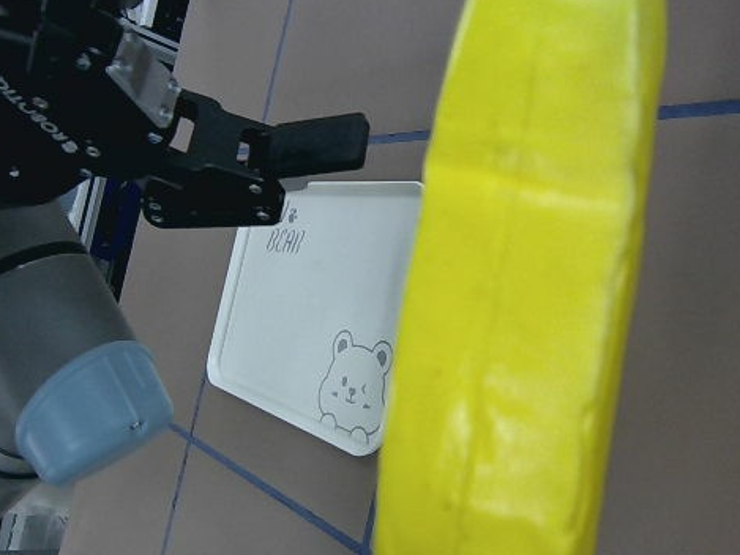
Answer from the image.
Prompt: What is the distance between the camera and point [628, 465]? No need to be exact.
Response: From the viewpoint of this photo, point [628, 465] is 473 millimeters away.

Prompt: Length of the straight line joining point [459, 324] and point [499, 472]? No need to be exact.
Response: The estimated distance from point [499, 472] to point [459, 324] is 25 millimeters.

Prompt: For this image, determine the depth of point [459, 324]. No need to be exact.
Response: The distance from the camera to point [459, 324] is 122 millimeters.

